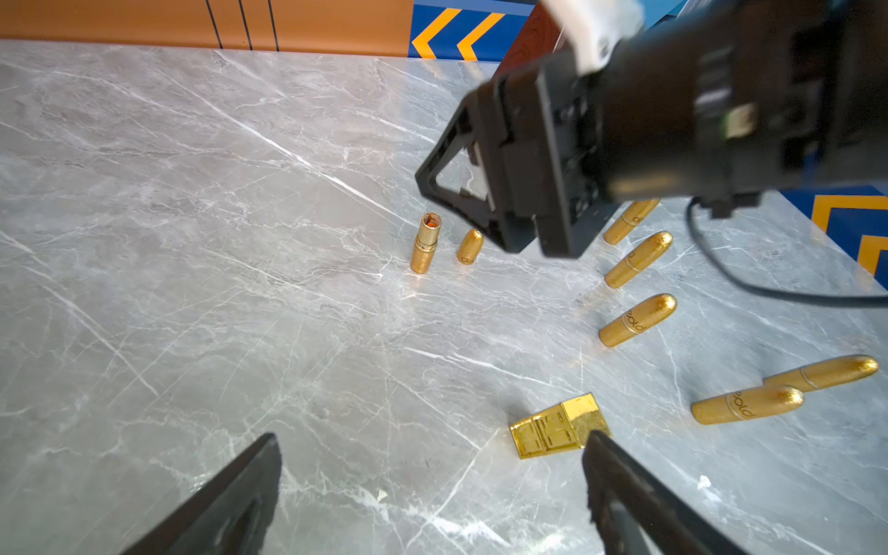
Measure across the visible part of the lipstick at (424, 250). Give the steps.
True size ≈ 5.7 cm
Edge pixels: (419, 274), (433, 212)
Size in pixels = √((433 - 419)² + (274 - 212)²) = 64 px
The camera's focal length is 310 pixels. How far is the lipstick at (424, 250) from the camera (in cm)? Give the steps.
Depth = focal length × true size / size in pixels = 310 × 5.7 / 64 = 27.6 cm
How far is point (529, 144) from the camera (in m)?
0.112
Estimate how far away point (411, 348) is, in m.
0.250
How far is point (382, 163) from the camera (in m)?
0.353
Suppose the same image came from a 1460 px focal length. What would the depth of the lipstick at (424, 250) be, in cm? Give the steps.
Depth = focal length × true size / size in pixels = 1460 × 5.7 / 64 = 130.0 cm
